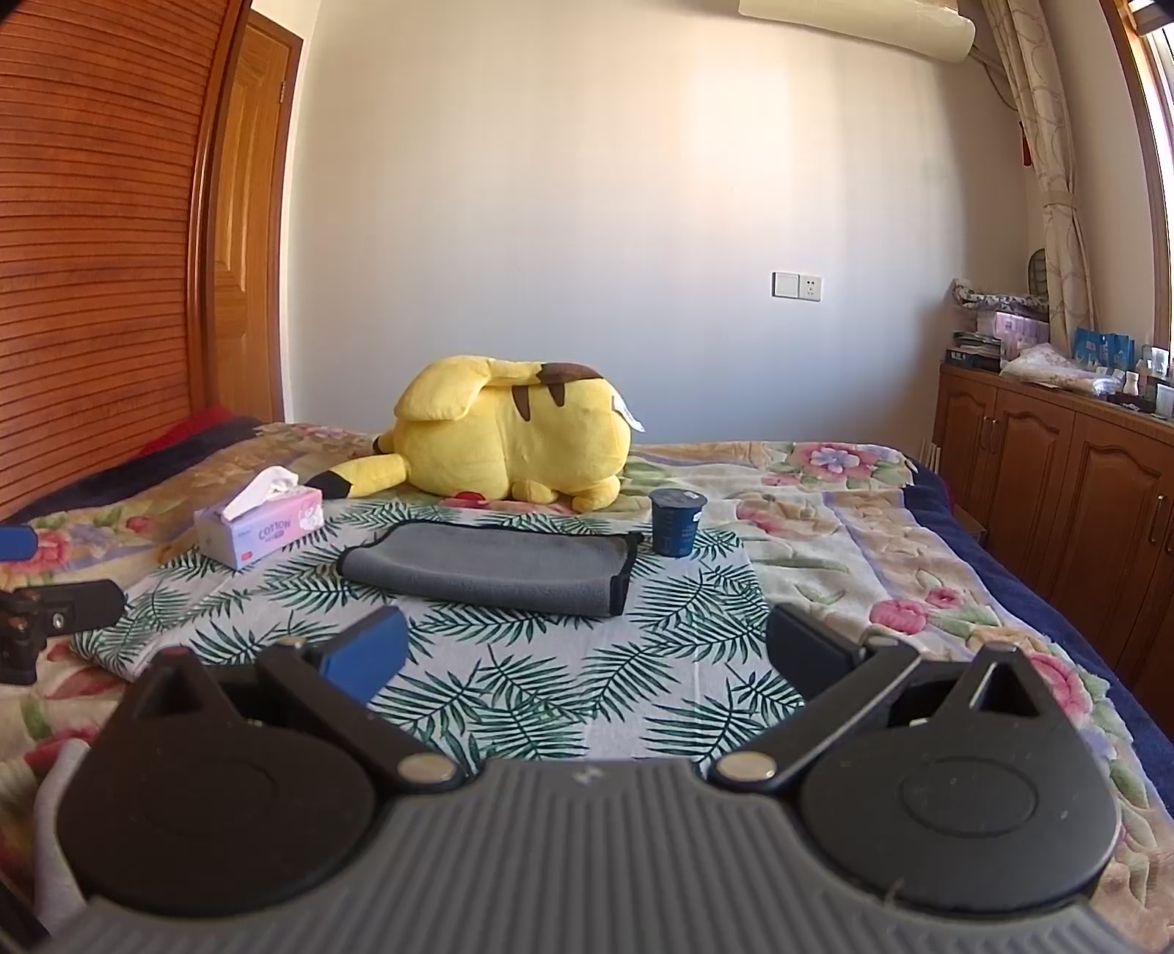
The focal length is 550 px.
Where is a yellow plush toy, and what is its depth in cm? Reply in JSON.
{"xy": [536, 432], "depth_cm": 82.3}
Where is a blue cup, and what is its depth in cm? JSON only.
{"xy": [674, 508], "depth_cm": 60.6}
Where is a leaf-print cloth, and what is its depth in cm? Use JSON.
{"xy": [670, 677], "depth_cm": 40.7}
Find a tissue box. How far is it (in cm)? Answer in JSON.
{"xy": [238, 541], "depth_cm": 51.0}
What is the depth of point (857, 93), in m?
1.39
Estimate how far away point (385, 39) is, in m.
1.50
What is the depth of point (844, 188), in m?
1.52
